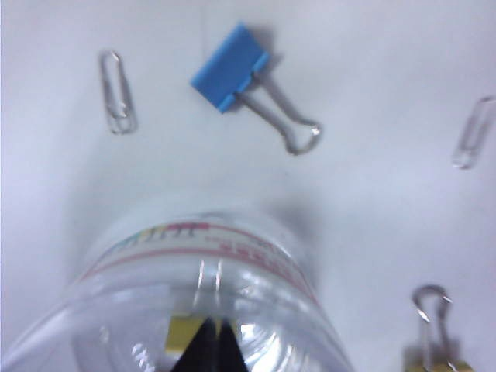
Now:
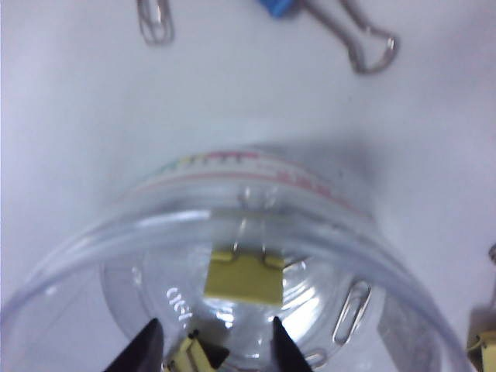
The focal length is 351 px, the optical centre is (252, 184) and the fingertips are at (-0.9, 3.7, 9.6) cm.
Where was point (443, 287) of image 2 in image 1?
[377, 329]
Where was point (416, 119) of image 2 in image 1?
[341, 189]
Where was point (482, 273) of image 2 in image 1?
[408, 315]
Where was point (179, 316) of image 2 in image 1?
[144, 370]
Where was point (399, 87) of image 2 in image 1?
[325, 164]
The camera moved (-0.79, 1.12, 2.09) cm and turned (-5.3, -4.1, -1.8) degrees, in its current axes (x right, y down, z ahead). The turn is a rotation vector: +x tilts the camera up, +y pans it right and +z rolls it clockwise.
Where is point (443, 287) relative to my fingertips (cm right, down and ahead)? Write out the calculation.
Same point in image 1: (377, 329)
Lens distortion: small
With the camera's turn undone = (377, 329) rotated by (5.3, 4.1, 1.8) degrees = (397, 300)
Shift in x = 397 − 443 = -46 px
Pixels from centre = 397 − 252 = 145 px
Depth = (focal length × move right − pixels from centre × move ahead) / shift = (351 × (-0.79) − 145 × 2.09) / (-46) = (-277.29 − 303.05) / (-46) = -580.34 / (-46) = 12.6 cm
Right of the camera = (x − centre x) × depth / focal length = (443 − 252) × 12.6 / 351 = 6.9 cm
Down from the camera = (y − centre y) × depth / focal length = (287 − 184) × 12.6 / 351 = 3.7 cm
Offset = (right, down, depth) − fingertips = (6.9, 3.7, 12.6) − (-0.9, 3.7, 9.6) = (7.8, 0.0, 3.0) cm
Would the fingertips close on that exact spot? no
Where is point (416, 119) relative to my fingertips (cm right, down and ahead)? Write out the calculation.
Same point in image 1: (341, 189)
Lens distortion: small
With the camera's turn undone = (341, 189) rotated by (5.3, 4.1, 1.8) degrees = (369, 159)
Shift in x = 369 − 416 = -47 px
Pixels from centre = 369 − 252 = 117 px
Depth = (focal length × move right − pixels from centre × move ahead) / shift = (351 × (-0.79) − 117 × 2.09) / (-47) = (-277.29 − 244.53) / (-47) = -521.82 / (-47) = 11.1 cm
Right of the camera = (x − centre x) × depth / focal length = (416 − 252) × 11.1 / 351 = 5.2 cm
Down from the camera = (y − centre y) × depth / focal length = (119 − 184) × 11.1 / 351 = -2.1 cm
Offset = (right, down, depth) − fingertips = (5.2, -2.1, 11.1) − (-0.9, 3.7, 9.6) = (6.1, -5.8, 1.5) cm
Would the fingertips close on that exact spot? no
